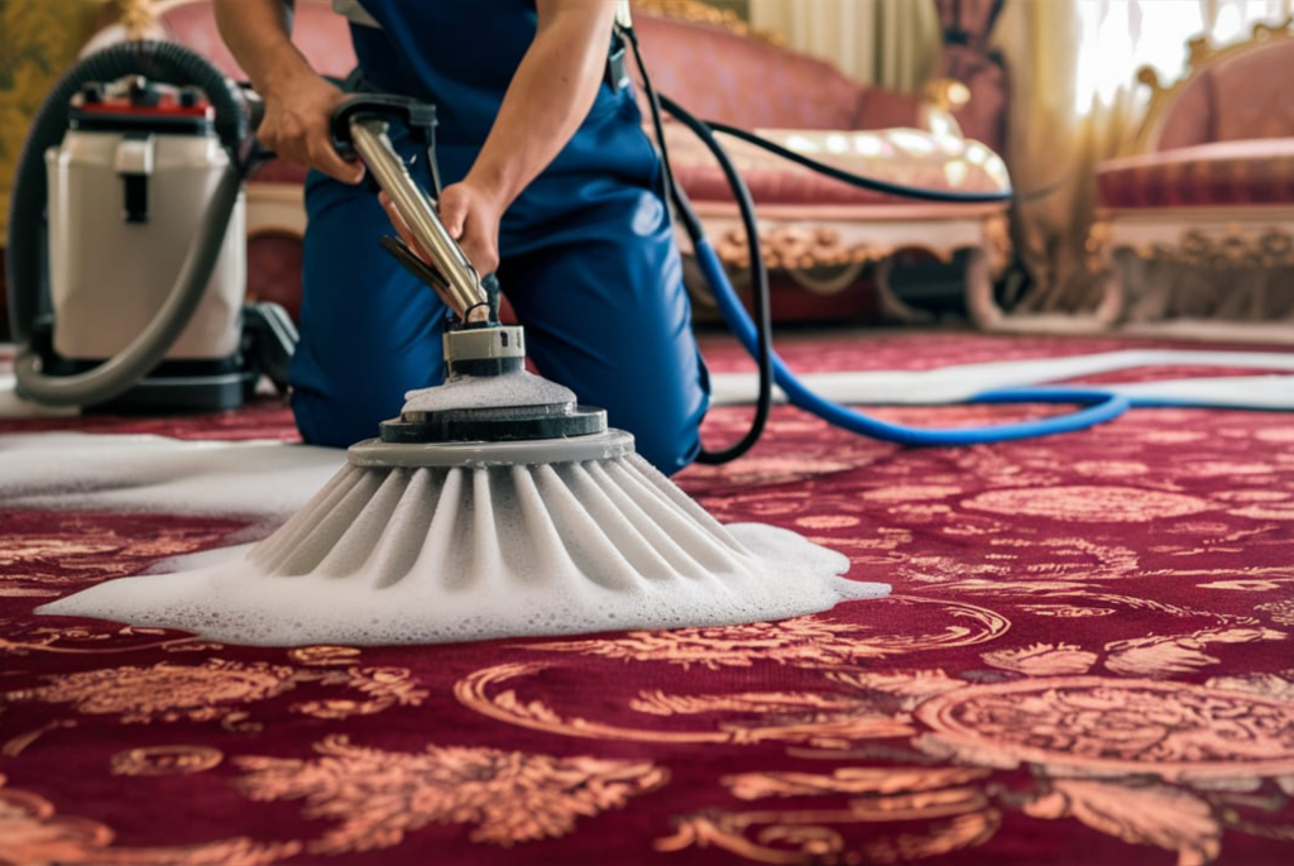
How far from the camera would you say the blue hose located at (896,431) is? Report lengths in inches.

That's 107 in.

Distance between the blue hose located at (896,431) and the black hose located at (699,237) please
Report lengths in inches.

roughly 15 in

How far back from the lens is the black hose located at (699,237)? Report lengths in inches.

Depth: 101 in.

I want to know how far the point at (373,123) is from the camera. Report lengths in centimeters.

193 cm, roughly.

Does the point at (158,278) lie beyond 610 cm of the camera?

No

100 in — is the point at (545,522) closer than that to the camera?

Yes

